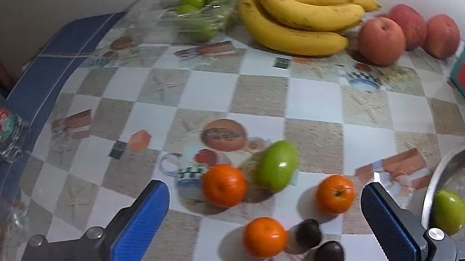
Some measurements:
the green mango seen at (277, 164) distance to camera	209 millimetres
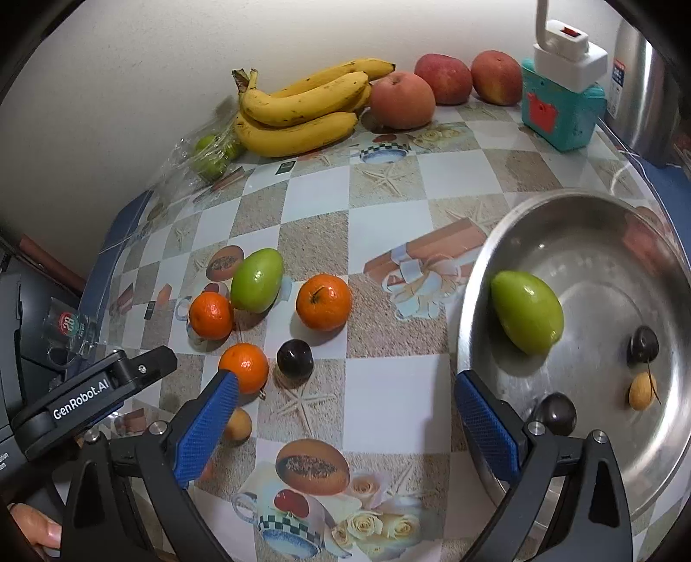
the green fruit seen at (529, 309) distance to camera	114 millimetres
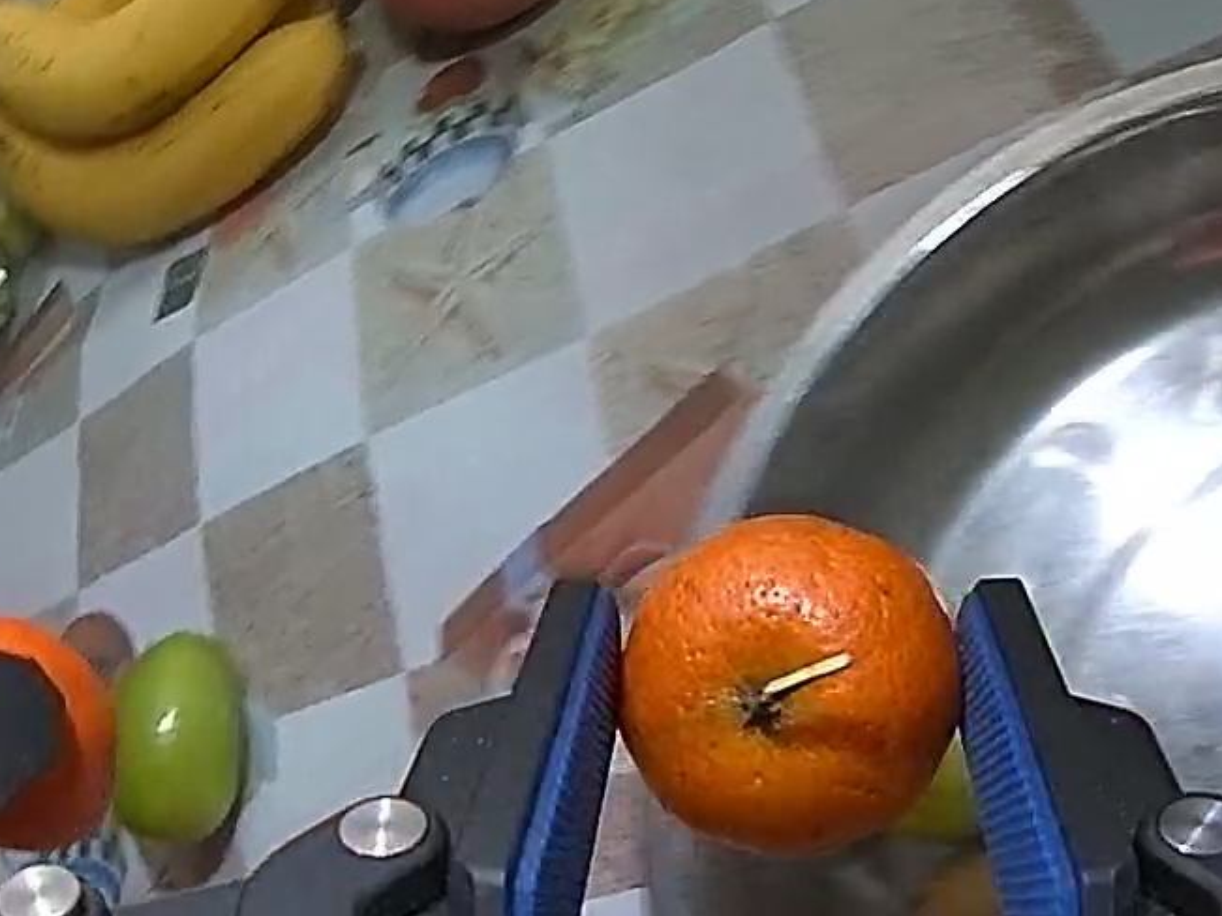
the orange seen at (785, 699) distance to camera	108 millimetres
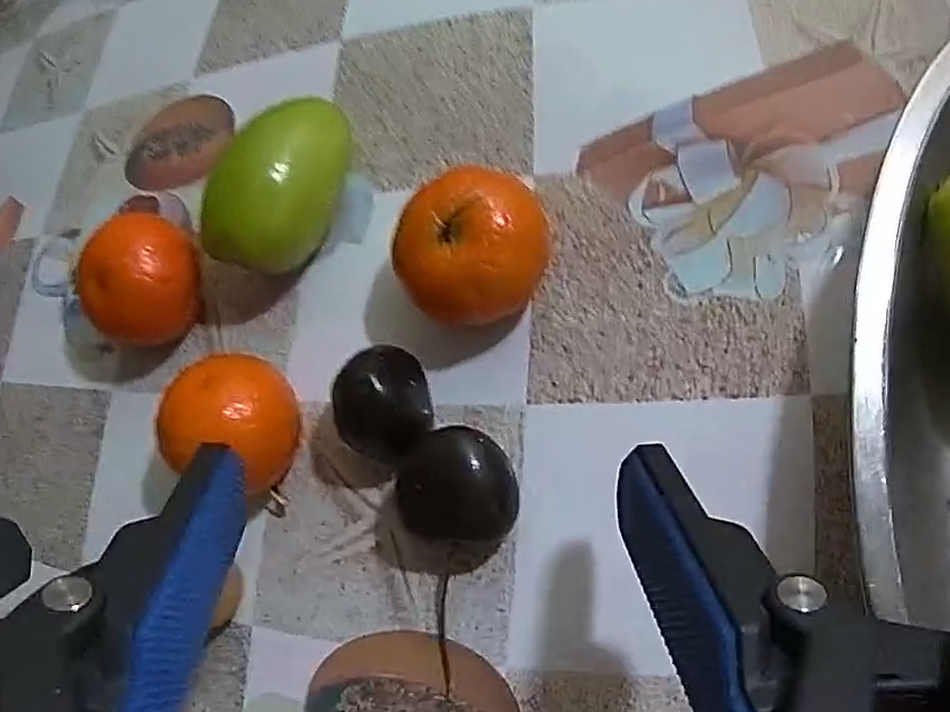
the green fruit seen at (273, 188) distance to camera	177 millimetres
